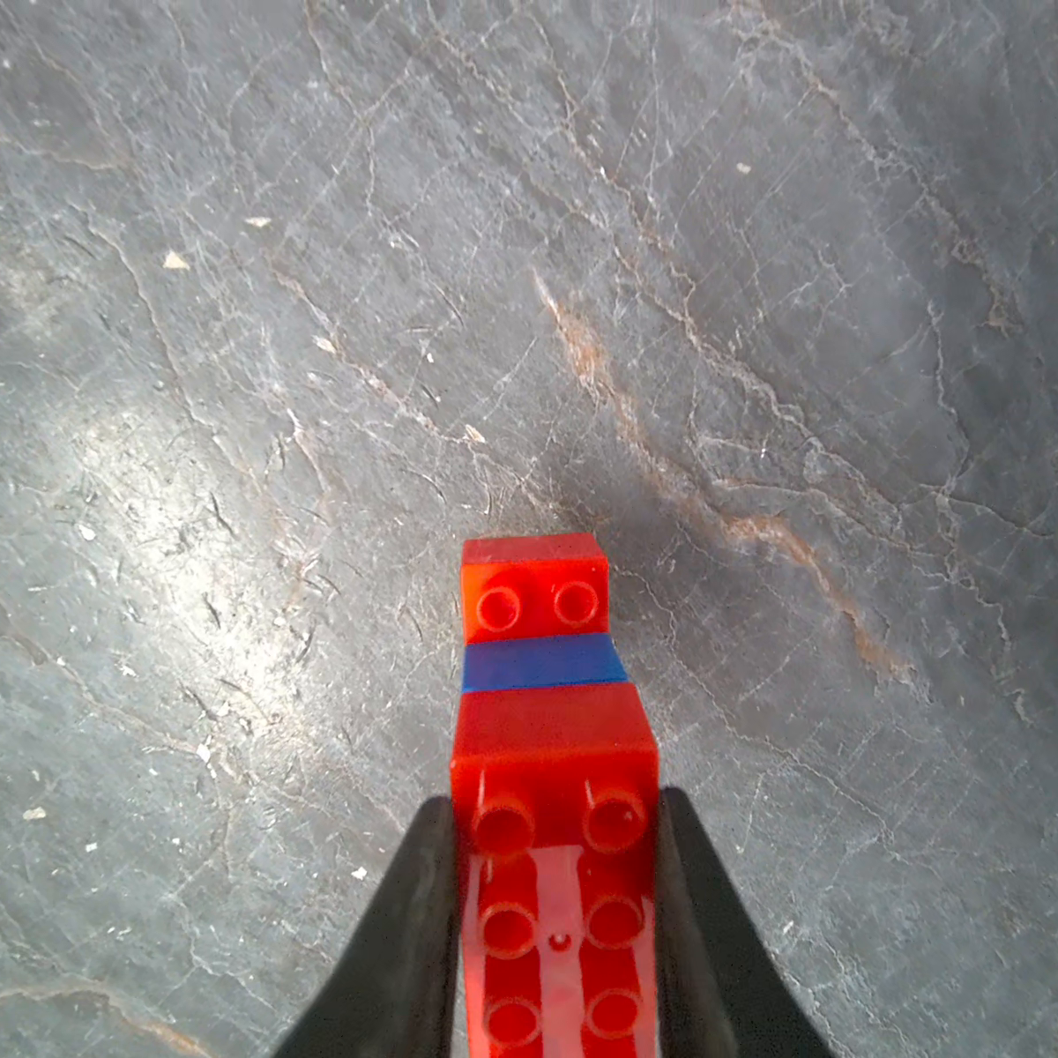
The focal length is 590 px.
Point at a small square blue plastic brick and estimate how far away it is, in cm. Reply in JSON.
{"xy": [556, 659], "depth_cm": 11.4}
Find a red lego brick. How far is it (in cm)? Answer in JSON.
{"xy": [532, 582], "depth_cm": 12.5}
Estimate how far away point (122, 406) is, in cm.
16.3
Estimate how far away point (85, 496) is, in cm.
16.7
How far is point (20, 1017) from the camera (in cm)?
20.0
